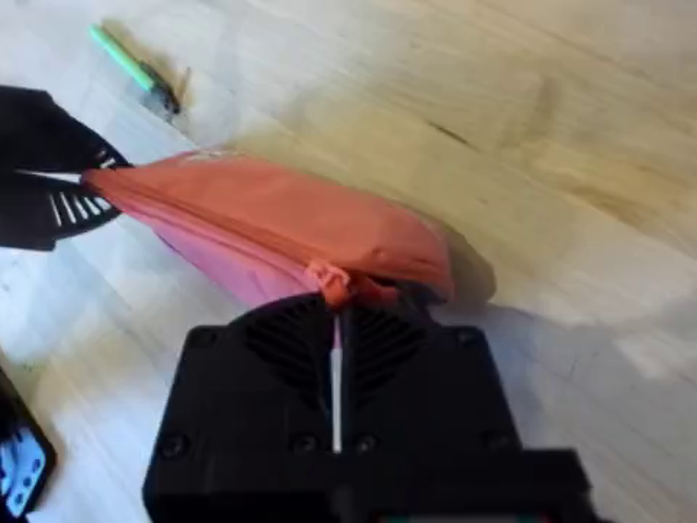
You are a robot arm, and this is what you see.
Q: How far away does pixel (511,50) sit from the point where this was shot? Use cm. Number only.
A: 28.3
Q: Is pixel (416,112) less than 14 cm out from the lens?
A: No.
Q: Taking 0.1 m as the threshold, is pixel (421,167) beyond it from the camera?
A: Yes.
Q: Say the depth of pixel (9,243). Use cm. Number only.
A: 29.0
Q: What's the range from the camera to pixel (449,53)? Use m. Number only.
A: 0.300
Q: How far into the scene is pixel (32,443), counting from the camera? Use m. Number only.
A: 0.450
